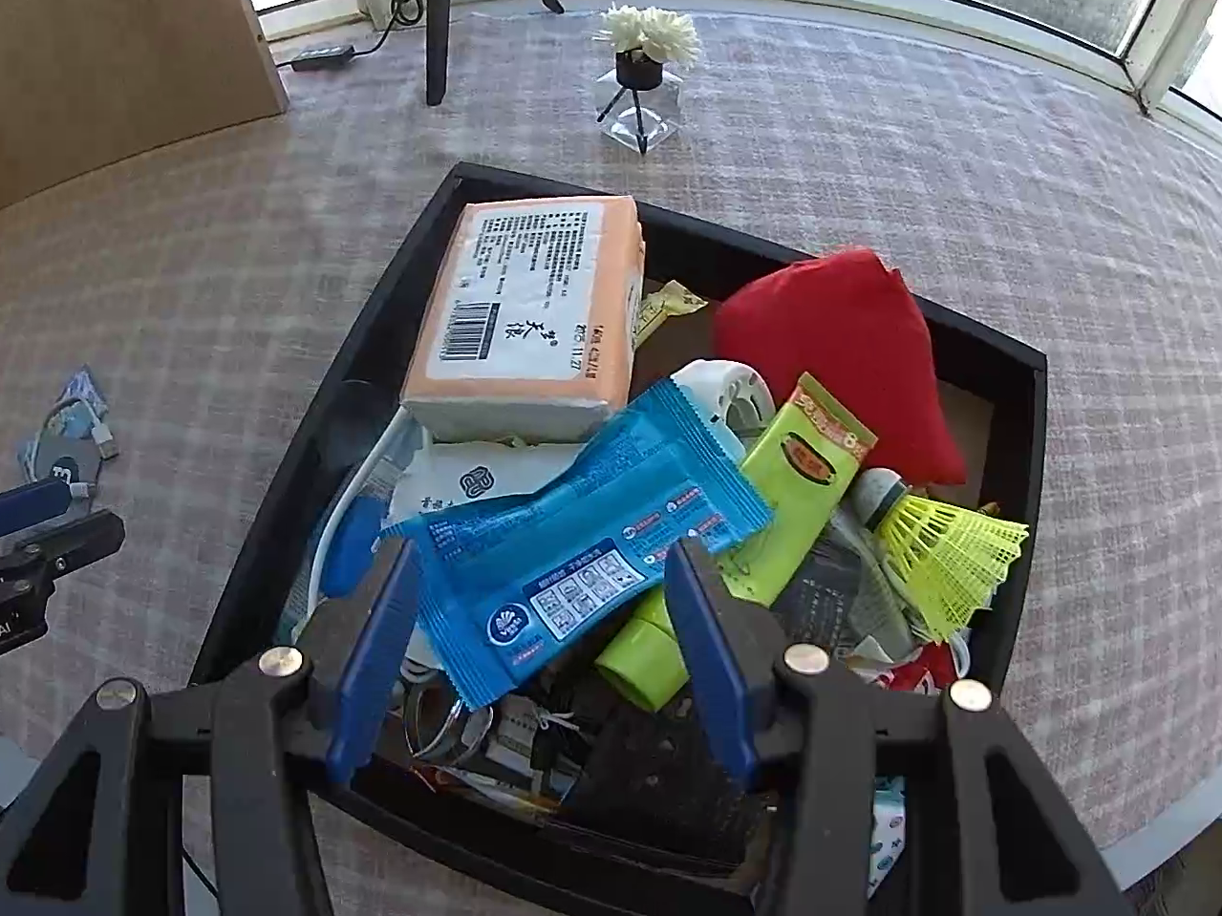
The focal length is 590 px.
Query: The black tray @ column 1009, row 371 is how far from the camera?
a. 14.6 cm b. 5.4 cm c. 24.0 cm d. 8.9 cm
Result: c
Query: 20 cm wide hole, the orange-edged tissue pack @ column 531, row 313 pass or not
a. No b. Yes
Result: b
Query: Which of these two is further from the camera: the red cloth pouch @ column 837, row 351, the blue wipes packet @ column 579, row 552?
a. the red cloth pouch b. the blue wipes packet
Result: a
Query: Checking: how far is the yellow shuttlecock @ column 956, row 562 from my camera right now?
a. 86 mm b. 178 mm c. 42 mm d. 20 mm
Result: b
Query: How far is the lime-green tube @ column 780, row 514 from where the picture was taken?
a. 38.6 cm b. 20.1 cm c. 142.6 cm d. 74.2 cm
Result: b
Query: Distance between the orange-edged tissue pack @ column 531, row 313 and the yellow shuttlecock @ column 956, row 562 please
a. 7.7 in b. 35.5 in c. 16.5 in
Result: a
